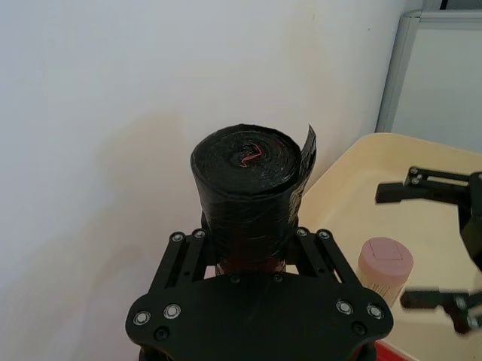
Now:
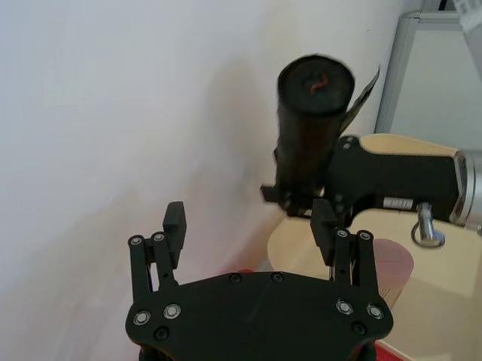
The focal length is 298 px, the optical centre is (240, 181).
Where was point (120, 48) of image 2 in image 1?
[124, 49]
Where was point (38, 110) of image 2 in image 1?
[45, 110]
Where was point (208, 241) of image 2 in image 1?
hidden
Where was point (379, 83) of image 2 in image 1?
[380, 82]
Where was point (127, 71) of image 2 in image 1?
[131, 72]
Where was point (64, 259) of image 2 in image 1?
[69, 255]
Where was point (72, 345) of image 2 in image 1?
[77, 340]
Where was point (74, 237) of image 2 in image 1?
[79, 234]
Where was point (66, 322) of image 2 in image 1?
[71, 317]
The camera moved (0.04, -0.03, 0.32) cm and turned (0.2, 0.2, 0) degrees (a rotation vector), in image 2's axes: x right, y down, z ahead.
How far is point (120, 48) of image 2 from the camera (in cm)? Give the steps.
Same point in image 1: (124, 49)
Lens distortion: small
With the camera's turn undone = (124, 49) rotated by (-0.2, -0.2, 0) degrees = (123, 50)
Disparity in x = 123 - 120 = 3 px, too small to triangulate
Depth by eye ≈ 16.2 cm
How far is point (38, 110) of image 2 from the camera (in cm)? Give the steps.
Same point in image 1: (45, 110)
Lens distortion: small
With the camera's turn undone = (45, 110) rotated by (-0.2, -0.2, 0) degrees = (44, 111)
Disparity in x = 44 - 38 = 6 px, too small to triangulate
Depth by eye ≈ 13.9 cm
